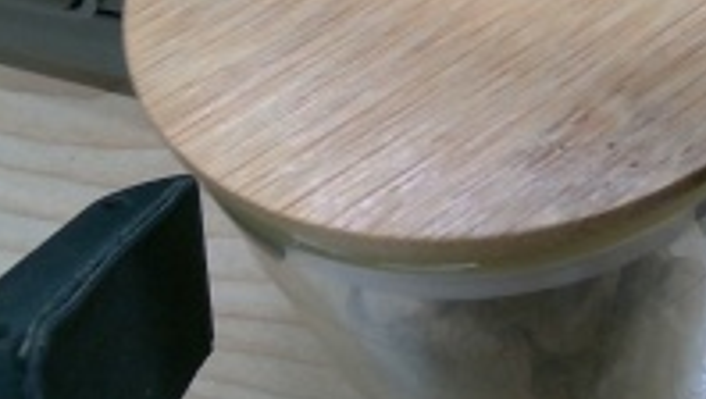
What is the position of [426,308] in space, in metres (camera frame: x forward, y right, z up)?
(0.069, 0.007, -0.010)

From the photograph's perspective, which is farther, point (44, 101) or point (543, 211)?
point (44, 101)

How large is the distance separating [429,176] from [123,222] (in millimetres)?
37

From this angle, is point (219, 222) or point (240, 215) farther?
point (219, 222)

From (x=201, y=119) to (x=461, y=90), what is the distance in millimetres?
22

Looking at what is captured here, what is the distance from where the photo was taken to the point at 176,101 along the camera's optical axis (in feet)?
0.23

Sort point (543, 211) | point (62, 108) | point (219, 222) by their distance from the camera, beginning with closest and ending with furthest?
1. point (543, 211)
2. point (219, 222)
3. point (62, 108)

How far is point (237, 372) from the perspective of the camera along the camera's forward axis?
153 millimetres

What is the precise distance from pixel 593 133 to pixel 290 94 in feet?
0.08

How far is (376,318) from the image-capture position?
0.244ft

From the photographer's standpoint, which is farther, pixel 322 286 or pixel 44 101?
pixel 44 101

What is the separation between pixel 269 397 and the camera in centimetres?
14.9

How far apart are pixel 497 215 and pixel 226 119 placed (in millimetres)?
25

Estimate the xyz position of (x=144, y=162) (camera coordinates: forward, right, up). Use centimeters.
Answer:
(18.8, -4.7, 0.9)

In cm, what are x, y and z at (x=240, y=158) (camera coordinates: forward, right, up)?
(6.4, -0.9, 0.3)

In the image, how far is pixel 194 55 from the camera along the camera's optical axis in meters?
0.07

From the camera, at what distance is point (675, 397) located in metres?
0.11

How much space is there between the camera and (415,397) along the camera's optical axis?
0.10 m

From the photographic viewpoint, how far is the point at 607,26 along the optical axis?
62 mm

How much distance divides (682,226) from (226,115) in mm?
39

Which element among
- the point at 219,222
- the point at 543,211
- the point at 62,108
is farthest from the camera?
the point at 62,108

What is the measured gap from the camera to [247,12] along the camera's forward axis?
7.2 centimetres
